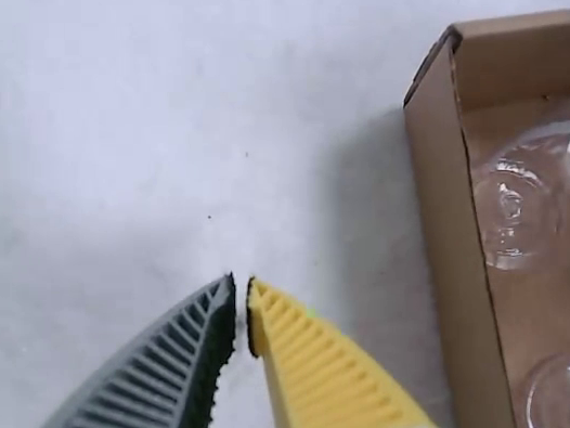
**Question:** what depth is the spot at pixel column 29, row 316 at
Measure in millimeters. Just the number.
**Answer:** 160

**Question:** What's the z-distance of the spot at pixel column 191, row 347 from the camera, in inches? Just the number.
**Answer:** 4

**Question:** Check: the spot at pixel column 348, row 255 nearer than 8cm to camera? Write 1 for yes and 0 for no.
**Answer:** 0

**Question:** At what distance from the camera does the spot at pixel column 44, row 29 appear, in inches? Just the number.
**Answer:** 7

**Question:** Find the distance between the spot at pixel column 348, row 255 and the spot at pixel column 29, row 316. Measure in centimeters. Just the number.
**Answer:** 11

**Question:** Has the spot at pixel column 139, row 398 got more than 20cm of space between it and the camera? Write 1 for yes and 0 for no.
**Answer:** 0

